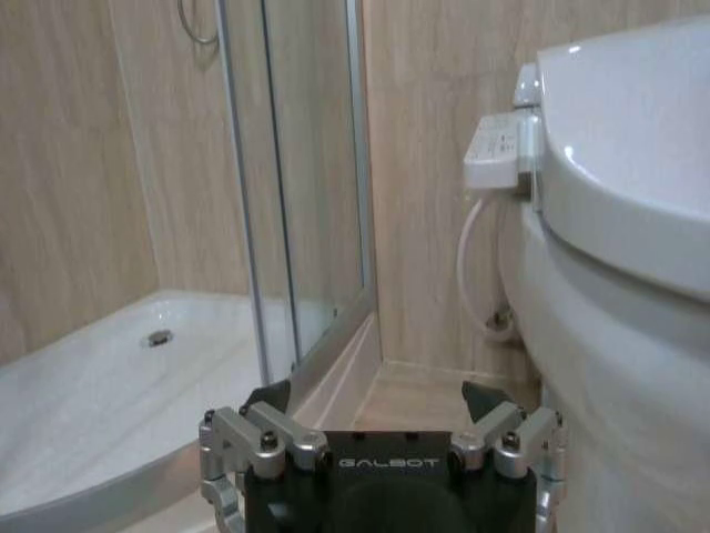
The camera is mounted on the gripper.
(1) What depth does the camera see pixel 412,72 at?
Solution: 88.2 cm.
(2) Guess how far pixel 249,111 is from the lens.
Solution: 59.5 cm.
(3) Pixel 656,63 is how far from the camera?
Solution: 42.0 cm.
